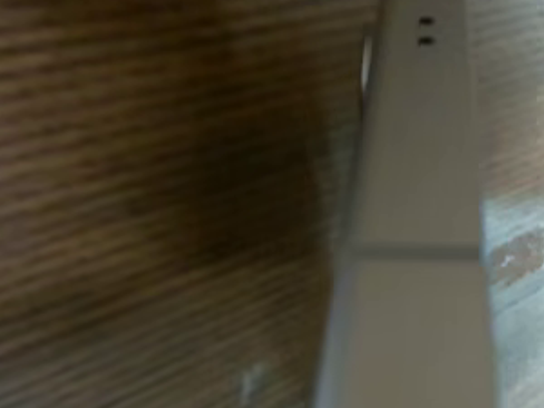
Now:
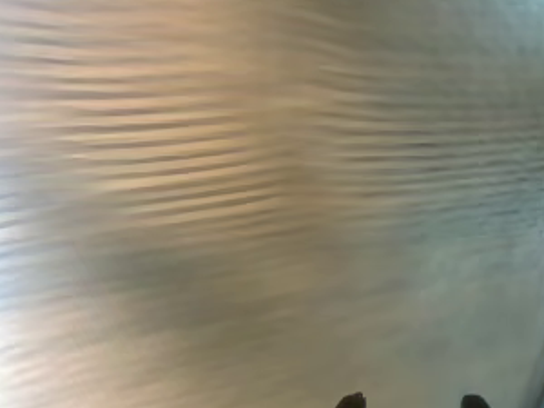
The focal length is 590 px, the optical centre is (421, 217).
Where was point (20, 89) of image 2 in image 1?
out of view
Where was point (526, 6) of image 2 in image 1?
out of view
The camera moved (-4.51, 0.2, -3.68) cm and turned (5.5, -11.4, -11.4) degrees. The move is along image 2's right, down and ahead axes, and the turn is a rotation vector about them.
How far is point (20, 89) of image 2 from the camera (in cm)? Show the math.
Match in image 1: out of view, so can't triangulate
Depth by eye ≈ 6.7 cm
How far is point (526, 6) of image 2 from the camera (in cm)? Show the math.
Match in image 1: out of view, so can't triangulate
Depth by eye ≈ 8.8 cm
